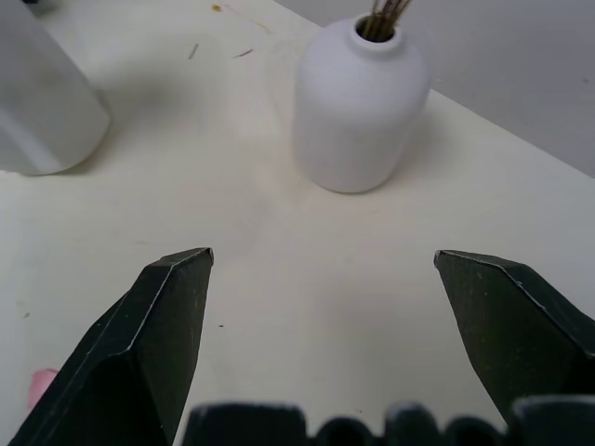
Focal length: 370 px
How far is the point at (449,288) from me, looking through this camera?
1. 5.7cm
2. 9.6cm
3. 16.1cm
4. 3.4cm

2. 9.6cm

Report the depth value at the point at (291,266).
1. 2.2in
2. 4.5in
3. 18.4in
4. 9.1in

4. 9.1in

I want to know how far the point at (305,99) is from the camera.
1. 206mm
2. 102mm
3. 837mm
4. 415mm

1. 206mm

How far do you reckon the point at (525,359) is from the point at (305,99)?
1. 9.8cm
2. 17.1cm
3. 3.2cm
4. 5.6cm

2. 17.1cm

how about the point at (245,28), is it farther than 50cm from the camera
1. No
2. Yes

1. No

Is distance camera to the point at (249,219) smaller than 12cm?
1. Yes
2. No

2. No

